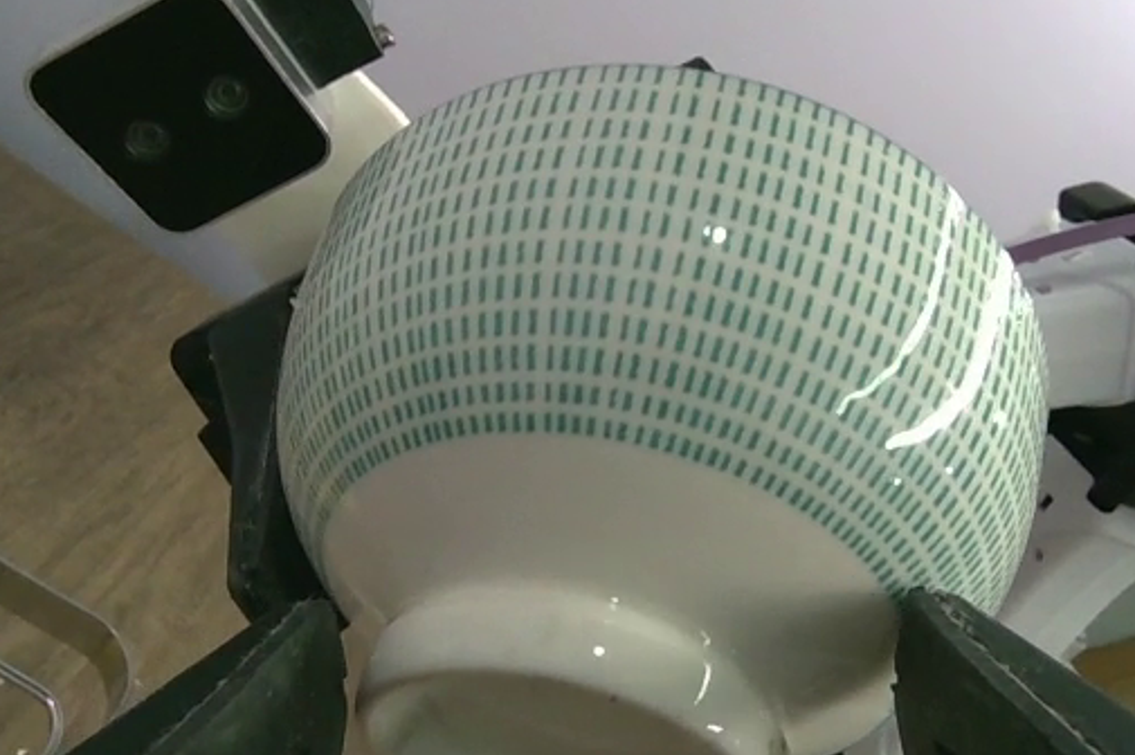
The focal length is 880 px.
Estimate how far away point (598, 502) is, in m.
0.086
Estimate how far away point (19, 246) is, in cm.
52.0
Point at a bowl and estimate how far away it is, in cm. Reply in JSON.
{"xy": [661, 378], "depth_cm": 8.4}
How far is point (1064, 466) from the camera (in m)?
0.372
